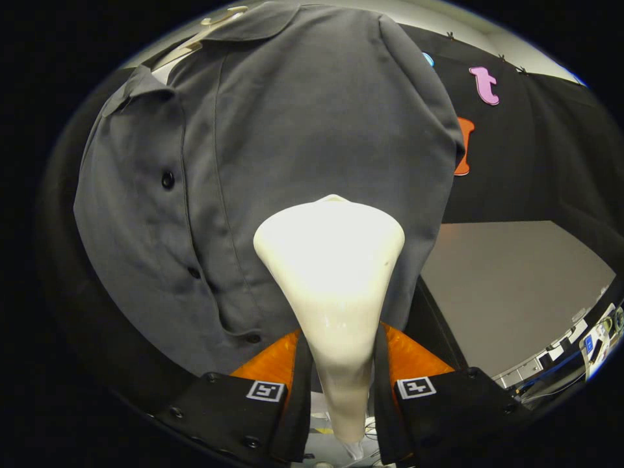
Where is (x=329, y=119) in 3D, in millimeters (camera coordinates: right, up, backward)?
(10, 101, -139)

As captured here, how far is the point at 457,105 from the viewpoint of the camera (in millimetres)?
614

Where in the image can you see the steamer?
(331, 260)

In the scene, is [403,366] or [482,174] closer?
[403,366]

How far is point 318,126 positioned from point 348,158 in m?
0.04

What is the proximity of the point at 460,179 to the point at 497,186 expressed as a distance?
0.946 feet

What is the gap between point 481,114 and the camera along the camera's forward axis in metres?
0.60

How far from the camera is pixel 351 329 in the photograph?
0.348 feet

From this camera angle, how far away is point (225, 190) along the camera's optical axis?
6.21 inches

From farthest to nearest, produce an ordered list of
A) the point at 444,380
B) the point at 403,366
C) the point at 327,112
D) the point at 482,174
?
1. the point at 482,174
2. the point at 327,112
3. the point at 403,366
4. the point at 444,380

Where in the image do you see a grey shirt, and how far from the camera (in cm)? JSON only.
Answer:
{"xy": [285, 162], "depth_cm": 15.0}

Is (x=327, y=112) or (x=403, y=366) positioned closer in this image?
(x=403, y=366)

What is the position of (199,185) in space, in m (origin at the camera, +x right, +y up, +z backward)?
(-0.098, 0.047, -0.157)

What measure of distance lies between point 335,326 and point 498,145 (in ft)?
4.19

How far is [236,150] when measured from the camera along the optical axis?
15.2 centimetres

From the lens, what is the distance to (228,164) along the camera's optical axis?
0.15m

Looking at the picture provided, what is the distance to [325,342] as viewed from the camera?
0.347 ft

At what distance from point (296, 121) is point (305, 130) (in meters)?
0.01

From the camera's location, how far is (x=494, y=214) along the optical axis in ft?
2.86
